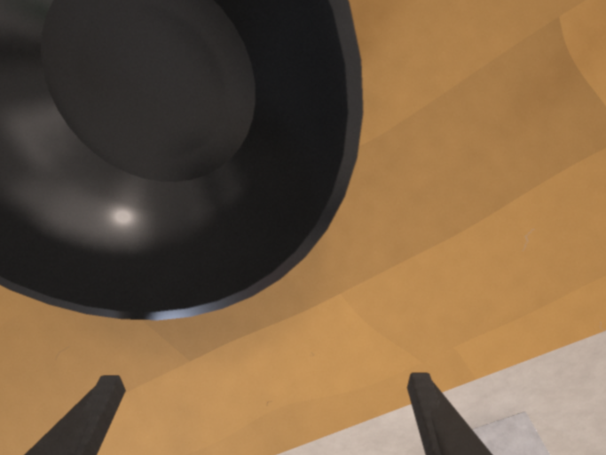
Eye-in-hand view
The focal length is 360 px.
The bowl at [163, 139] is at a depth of 110 mm.
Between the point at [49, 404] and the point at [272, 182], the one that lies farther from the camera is the point at [49, 404].
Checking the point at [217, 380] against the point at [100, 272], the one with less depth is the point at [100, 272].
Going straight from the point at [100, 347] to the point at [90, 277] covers 79 mm.
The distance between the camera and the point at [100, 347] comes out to 164 mm.
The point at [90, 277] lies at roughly 103 mm from the camera.
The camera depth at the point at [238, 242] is 107 mm.
